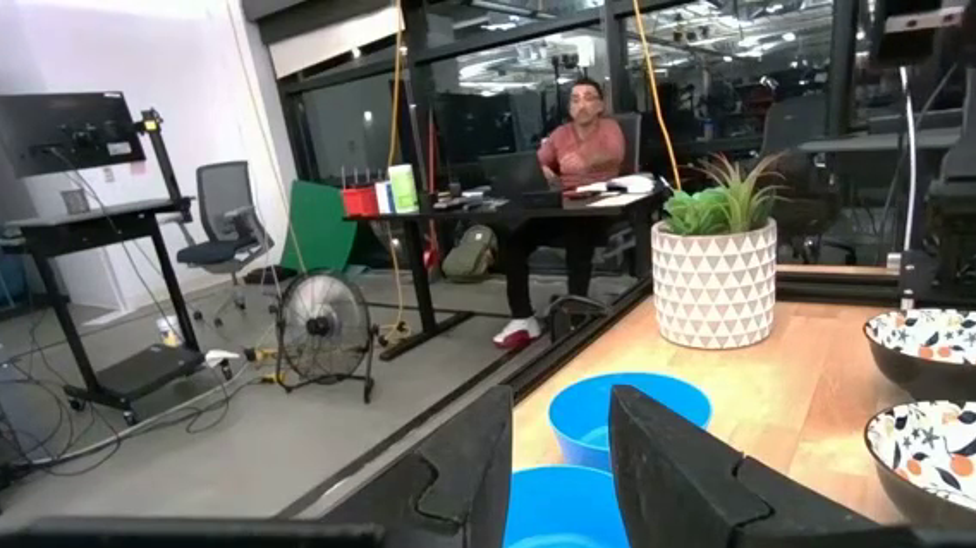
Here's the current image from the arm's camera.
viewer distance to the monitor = 2.57m
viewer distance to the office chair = 3.47m
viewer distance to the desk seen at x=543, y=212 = 2.03m
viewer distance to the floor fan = 2.57m
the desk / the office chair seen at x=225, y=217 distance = 2.40m
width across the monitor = 0.36m
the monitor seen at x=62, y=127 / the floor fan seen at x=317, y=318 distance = 1.50m
